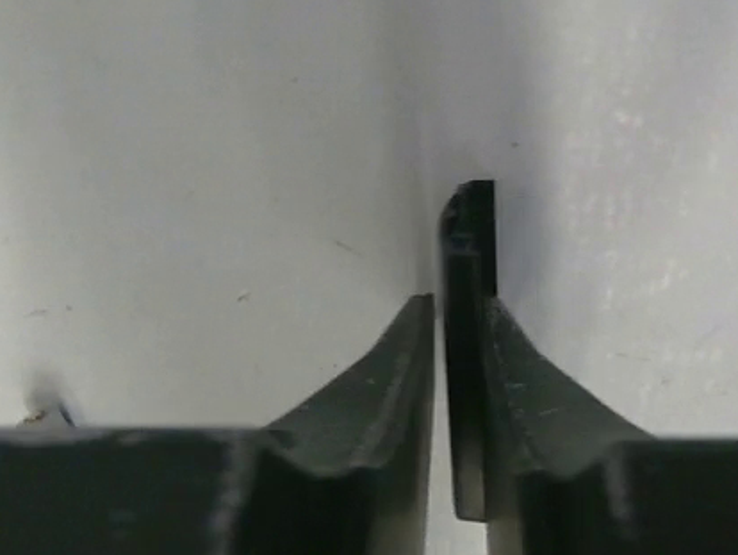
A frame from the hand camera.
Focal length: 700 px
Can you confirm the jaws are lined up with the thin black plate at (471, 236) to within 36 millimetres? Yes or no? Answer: yes
